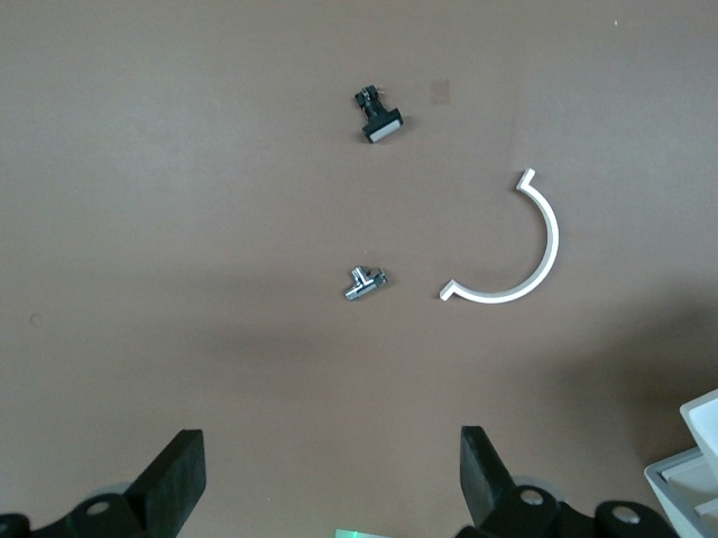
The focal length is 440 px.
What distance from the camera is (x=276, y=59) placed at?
558mm

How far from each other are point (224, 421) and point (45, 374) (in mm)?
298

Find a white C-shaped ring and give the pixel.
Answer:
[546, 261]

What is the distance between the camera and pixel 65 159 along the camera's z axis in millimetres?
615

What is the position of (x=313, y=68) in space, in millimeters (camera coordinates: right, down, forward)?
(-63, -263, 554)

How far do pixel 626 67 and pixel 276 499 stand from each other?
0.753 meters

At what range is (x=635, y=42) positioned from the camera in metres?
0.505

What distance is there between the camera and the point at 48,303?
2.146 ft

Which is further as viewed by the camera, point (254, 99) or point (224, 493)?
point (224, 493)

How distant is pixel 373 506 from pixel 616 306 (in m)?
0.443

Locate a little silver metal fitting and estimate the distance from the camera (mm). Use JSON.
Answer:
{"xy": [361, 283], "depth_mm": 575}

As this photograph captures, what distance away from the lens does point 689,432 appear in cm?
56.8

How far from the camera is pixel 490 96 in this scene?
53.4 cm

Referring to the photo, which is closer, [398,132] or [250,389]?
[398,132]

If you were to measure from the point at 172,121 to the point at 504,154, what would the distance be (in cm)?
44.2

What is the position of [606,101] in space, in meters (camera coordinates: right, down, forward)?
(0.294, -0.208, 0.519)

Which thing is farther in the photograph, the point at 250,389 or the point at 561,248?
the point at 250,389

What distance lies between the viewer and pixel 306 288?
0.601 metres

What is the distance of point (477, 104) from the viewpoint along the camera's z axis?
53.7 centimetres
